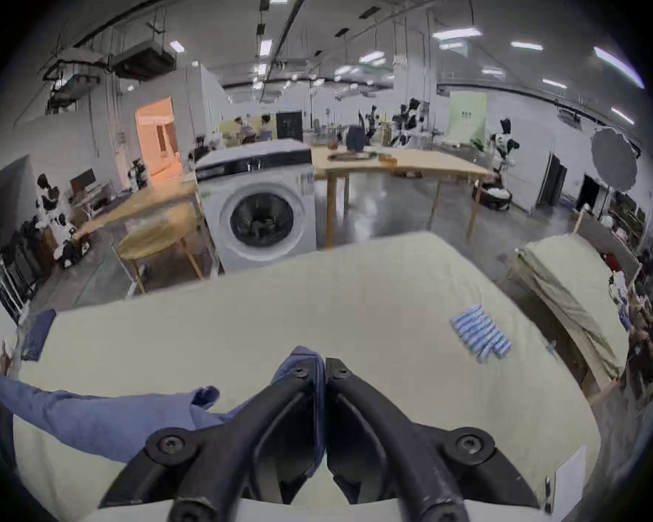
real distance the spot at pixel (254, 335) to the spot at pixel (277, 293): 5.6 inches.
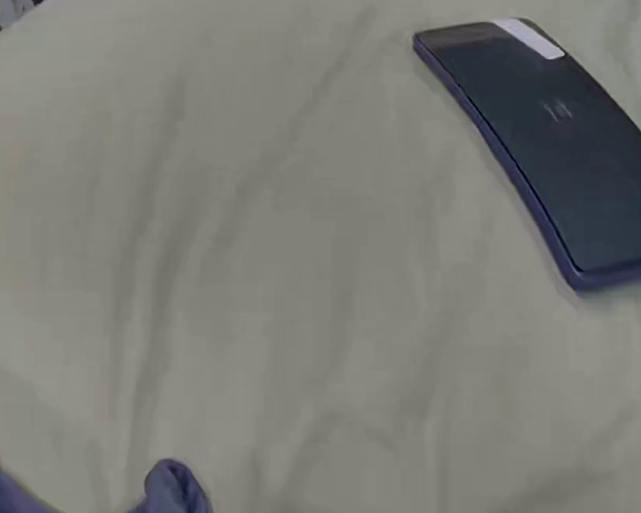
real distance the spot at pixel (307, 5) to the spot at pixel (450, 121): 6.4 inches.
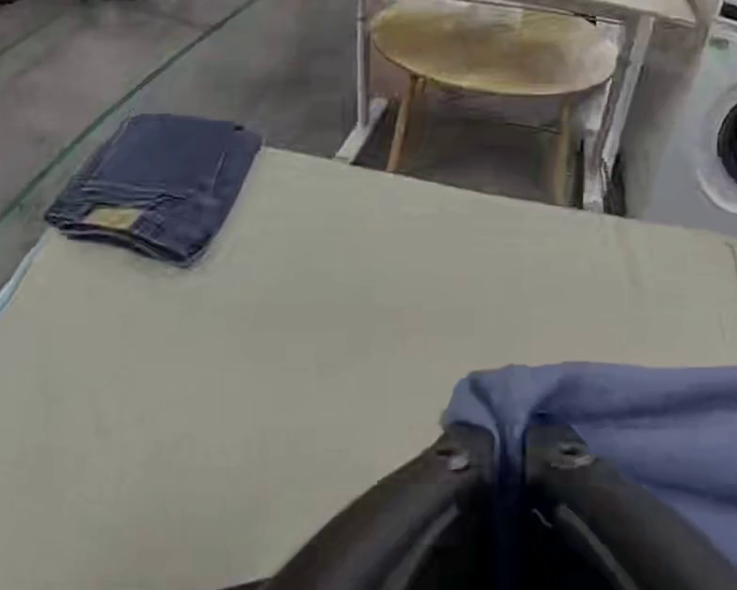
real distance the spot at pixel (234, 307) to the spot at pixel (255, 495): 9.1 inches.
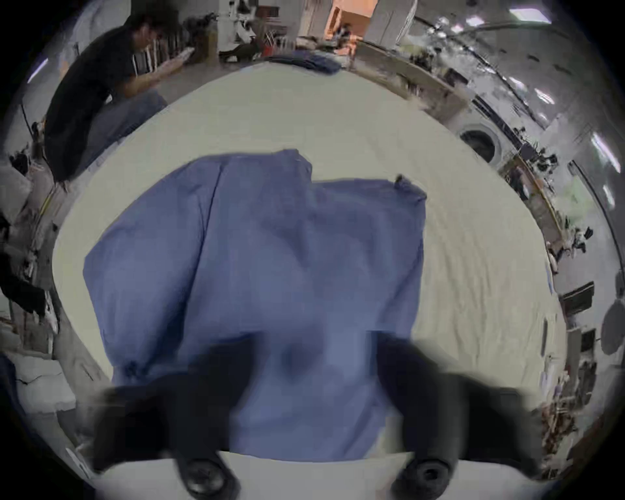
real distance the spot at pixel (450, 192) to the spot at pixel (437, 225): 5.8 inches.
